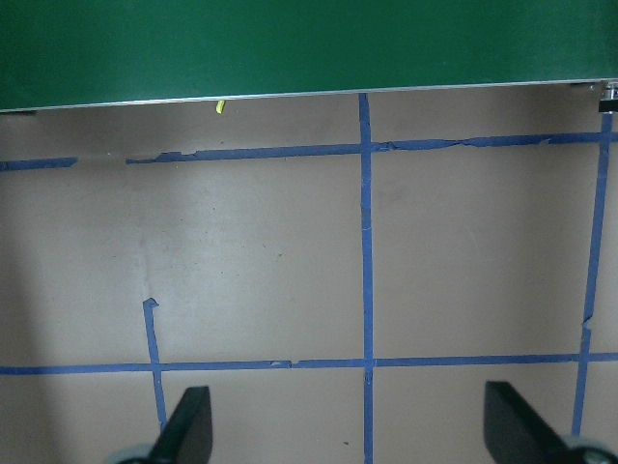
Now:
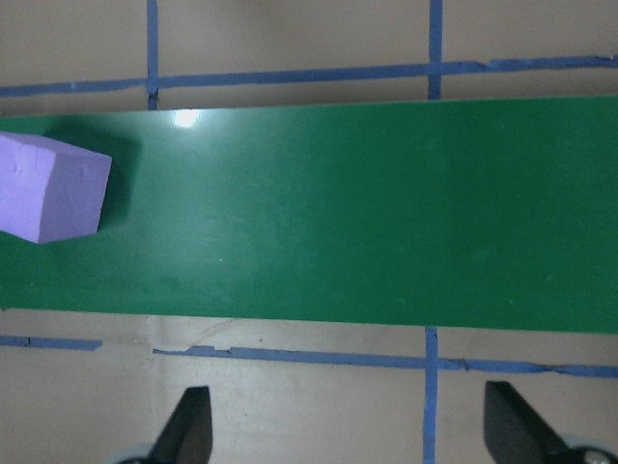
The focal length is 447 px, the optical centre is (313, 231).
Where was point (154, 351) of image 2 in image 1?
[127, 161]
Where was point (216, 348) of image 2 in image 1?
[183, 153]
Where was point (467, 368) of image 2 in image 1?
[394, 149]
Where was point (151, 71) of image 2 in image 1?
out of view
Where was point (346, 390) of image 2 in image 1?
[297, 177]
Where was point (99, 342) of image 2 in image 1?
[75, 159]
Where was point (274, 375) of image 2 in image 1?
[236, 171]
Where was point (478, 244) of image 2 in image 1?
[395, 15]
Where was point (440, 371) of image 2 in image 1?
[373, 154]
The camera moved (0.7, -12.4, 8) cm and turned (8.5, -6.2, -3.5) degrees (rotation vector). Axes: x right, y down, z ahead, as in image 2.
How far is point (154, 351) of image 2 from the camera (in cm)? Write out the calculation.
Match in image 1: (127, 161)
Lens distortion: small
Corrected for the turn = (127, 161) rotated by (-8.5, 6.2, 3.5) degrees = (186, 220)
Disparity in y = 220 - 351 = -131 px
Pixels from centre = 220 - 231 = -11 px
Depth = (focal length * move down - pixels from centre * move ahead) / disparity = (447 * (-12.4) - (-11) * 8) / (-131) = (-5542.8 - (-88)) / (-131) = -5454.8 / (-131) = 41.6 cm
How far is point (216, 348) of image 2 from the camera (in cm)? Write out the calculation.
Match in image 1: (183, 153)
Lens distortion: small
Corrected for the turn = (183, 153) rotated by (-8.5, 6.2, 3.5) degrees = (238, 215)
Disparity in y = 215 - 348 = -133 px
Pixels from centre = 215 - 231 = -16 px
Depth = (focal length * move down - pixels from centre * move ahead) / disparity = (447 * (-12.4) - (-16) * 8) / (-133) = (-5542.8 - (-128)) / (-133) = -5414.8 / (-133) = 40.7 cm
